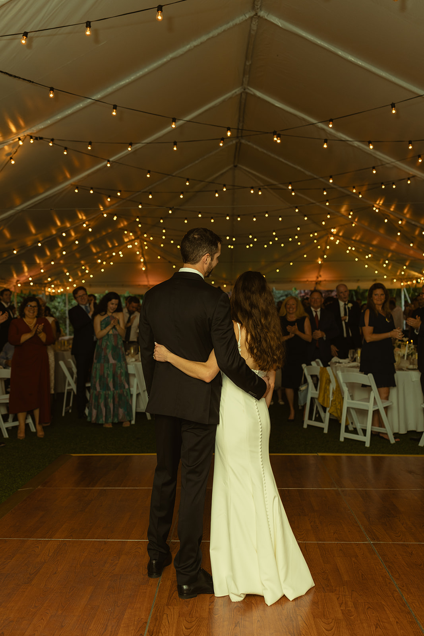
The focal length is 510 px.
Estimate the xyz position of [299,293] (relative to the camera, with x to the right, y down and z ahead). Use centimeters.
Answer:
(406, -111, 2352)

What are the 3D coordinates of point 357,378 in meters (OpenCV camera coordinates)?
(1.42, 0.59, 4.96)

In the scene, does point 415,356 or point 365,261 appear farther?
point 365,261

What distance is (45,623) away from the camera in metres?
2.04

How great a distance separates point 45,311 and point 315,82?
511cm

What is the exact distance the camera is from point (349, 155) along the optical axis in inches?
318

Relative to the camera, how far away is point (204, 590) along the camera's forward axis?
223 cm

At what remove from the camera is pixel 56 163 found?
7.45 meters

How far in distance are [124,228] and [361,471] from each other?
9972 mm

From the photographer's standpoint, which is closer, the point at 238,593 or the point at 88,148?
the point at 238,593

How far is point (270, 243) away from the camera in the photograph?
46.0 ft

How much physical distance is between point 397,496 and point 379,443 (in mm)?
1739

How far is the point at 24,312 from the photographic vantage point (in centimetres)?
551

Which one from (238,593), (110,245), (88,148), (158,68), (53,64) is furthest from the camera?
(110,245)

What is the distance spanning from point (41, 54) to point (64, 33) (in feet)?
1.06

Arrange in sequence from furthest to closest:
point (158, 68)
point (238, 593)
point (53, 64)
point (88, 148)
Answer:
point (88, 148), point (158, 68), point (53, 64), point (238, 593)

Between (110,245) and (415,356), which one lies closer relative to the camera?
(415,356)

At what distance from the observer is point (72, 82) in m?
5.72

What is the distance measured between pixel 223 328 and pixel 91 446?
11.6 ft

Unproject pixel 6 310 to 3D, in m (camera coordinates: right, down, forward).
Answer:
(-2.63, -0.10, 6.53)

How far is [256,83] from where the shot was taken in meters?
7.58

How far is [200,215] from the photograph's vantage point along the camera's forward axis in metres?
12.4

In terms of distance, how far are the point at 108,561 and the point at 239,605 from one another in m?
0.76
